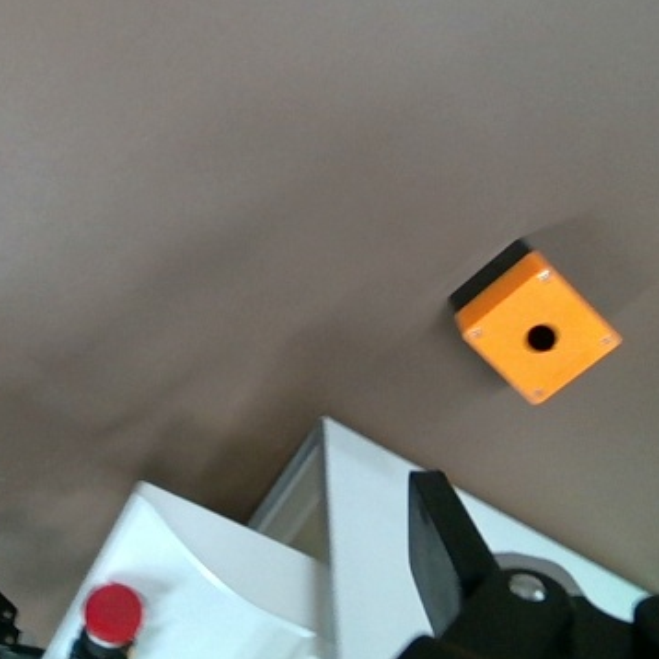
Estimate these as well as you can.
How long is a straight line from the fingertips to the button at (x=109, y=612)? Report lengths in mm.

The gap is 333 mm.

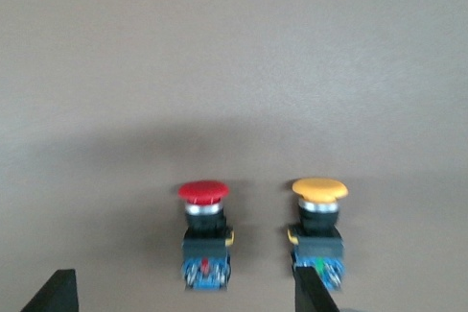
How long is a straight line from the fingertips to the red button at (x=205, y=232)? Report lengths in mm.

The gap is 111 mm.

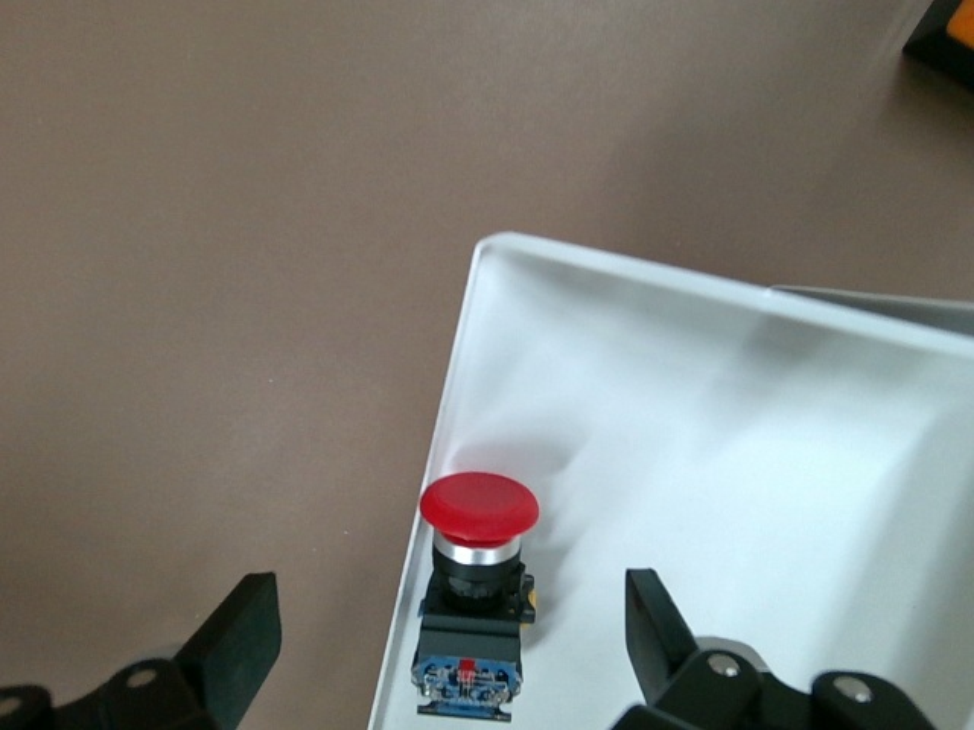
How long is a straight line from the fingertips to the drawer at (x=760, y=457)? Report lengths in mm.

The gap is 117 mm.

